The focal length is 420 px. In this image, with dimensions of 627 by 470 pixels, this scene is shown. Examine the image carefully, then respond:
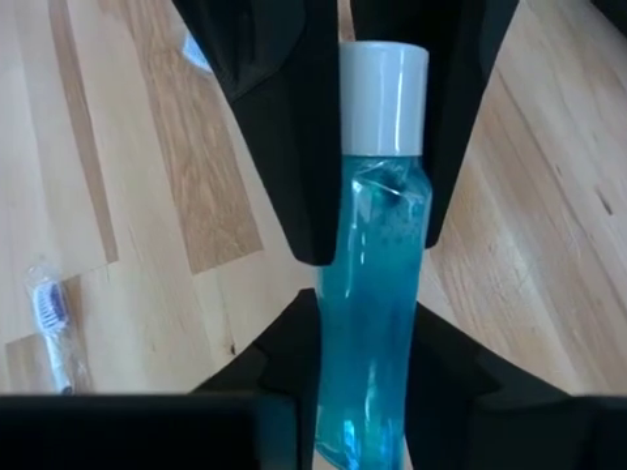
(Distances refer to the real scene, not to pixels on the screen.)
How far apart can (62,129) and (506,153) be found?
0.944 feet

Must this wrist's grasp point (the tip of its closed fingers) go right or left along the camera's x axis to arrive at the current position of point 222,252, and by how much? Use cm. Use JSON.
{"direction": "left", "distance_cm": 6.5}

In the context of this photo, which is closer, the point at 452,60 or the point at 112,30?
the point at 452,60

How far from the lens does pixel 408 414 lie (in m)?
0.086

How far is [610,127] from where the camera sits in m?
0.225

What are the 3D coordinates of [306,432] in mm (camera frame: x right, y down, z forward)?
(-1, 34, 72)

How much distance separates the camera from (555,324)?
209 millimetres

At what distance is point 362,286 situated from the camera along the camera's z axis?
79mm

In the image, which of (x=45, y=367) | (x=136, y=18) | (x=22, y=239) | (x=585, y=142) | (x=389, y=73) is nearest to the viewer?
(x=389, y=73)

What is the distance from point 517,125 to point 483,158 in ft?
0.088

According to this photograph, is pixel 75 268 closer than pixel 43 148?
Yes

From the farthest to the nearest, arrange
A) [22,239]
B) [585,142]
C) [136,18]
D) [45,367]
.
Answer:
[136,18], [22,239], [45,367], [585,142]

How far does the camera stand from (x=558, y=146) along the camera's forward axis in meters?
0.228

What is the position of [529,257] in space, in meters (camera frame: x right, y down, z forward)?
(0.113, 0.012, 0.218)

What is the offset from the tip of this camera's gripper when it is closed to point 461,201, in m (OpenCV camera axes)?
(0.070, -0.038, 0.122)

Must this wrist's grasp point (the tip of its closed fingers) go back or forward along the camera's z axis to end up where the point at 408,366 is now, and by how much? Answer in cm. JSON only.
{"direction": "back", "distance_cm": 2.5}

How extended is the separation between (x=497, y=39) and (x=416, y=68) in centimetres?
2.1

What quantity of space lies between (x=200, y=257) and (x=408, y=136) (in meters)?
0.198

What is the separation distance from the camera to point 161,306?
25.1 centimetres

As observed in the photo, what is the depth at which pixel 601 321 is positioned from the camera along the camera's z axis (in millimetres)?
206

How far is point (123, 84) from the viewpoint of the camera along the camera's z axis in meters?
0.291

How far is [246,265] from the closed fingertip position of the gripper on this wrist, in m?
0.146

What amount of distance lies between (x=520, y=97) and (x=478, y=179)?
0.054 m

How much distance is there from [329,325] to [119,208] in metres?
0.229

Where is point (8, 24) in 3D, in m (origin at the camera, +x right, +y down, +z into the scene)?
(-0.232, -0.161, 0.322)

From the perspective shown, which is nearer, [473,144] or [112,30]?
[473,144]

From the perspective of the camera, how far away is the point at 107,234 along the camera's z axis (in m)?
0.268
